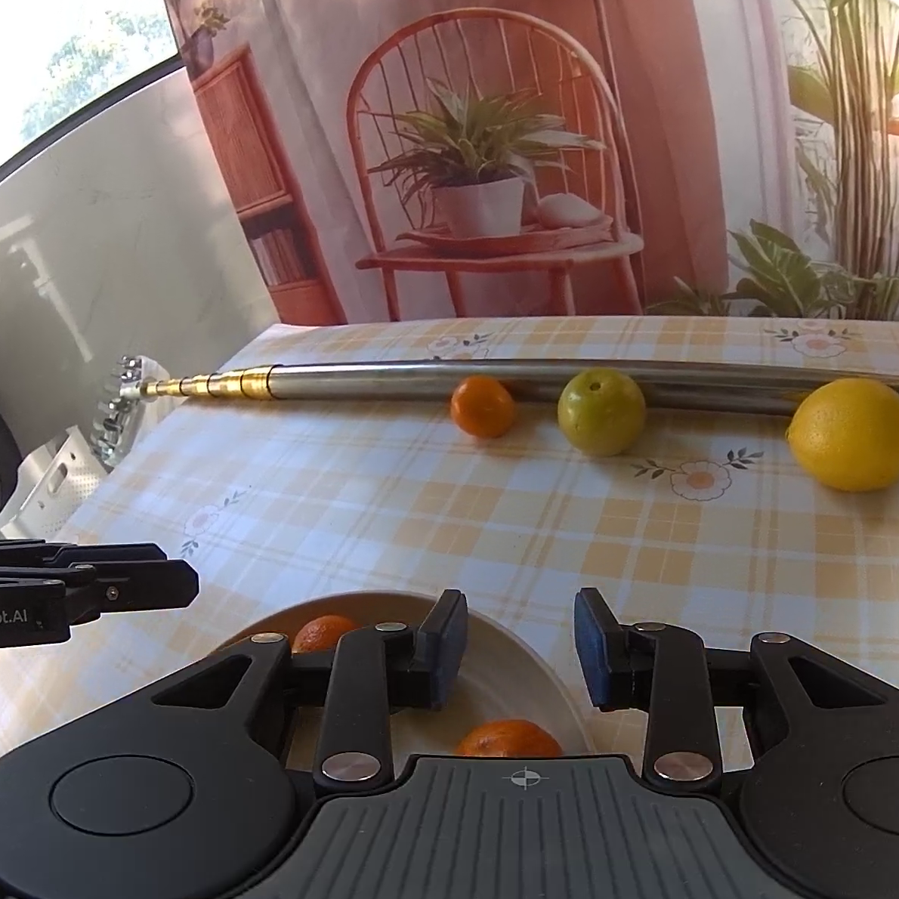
- If someone pokes the left side of the green fruit at (601, 406) from the camera's perspective, does it slide farther or closer with respect to the brown fruit at (316, 634)?
[A] closer
[B] farther
- B
- To wedge a folded napkin into the gap between the brown fruit at (316, 634) and the orange at (483, 406), which side of the brown fruit at (316, 634) should it go against, from the camera's view: left or right?
[A] right
[B] left
- A
- To keep the green fruit at (601, 406) in the shot while discarding one half, right or left, which half goes?
[A] right
[B] left
- B
- If the two objects were slid sideways until they lined up along the camera's line of sight, which would be blocked from view, the brown fruit at (316, 634) or the orange at (483, 406)?
[A] the orange
[B] the brown fruit
- A
- In top-left-origin pixel coordinates, is the y of the brown fruit at (316, 634) minus the y of the orange at (483, 406) positive or negative?
[A] negative
[B] positive
- B
